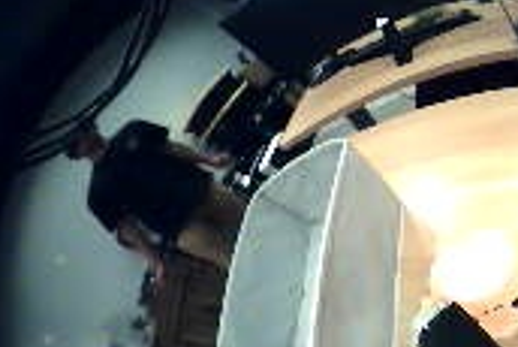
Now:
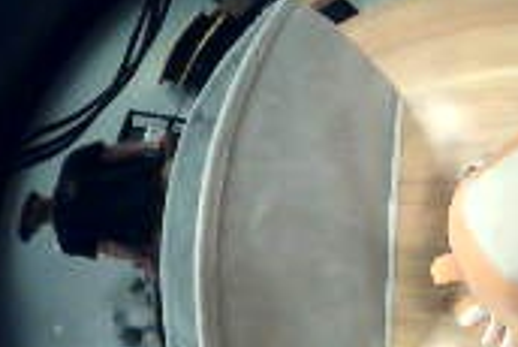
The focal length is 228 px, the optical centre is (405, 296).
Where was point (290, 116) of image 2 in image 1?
[354, 223]
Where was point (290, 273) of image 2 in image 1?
[351, 301]
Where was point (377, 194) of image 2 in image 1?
[391, 267]
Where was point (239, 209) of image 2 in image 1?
[335, 265]
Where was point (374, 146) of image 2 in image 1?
[390, 238]
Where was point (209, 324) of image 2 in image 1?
[319, 313]
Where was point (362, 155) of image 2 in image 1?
[384, 244]
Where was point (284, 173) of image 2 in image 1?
[352, 252]
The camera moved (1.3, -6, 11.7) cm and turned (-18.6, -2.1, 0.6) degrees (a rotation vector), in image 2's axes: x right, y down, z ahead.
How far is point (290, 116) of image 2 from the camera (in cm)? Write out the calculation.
In image 1: (354, 223)
Lens distortion: too large to triangulate
Depth by eye ≈ 9.6 cm
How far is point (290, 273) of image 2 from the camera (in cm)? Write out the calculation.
In image 1: (351, 301)
Lens distortion: too large to triangulate
Depth by eye ≈ 11.7 cm
